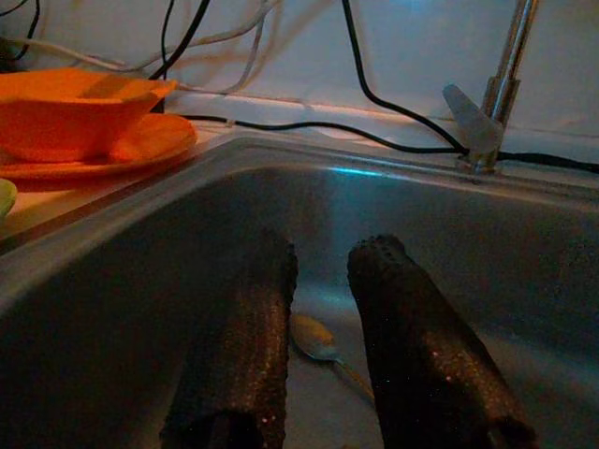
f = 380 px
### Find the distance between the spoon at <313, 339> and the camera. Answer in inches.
Maybe 15.7 in.

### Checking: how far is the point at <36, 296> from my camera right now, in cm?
18.5 cm, roughly.

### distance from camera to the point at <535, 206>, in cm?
About 34.1 cm.

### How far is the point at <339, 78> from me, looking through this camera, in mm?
About 460 mm from the camera.

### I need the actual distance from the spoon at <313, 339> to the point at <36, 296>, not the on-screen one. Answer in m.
Looks like 0.276 m.

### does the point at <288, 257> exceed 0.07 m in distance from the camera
yep

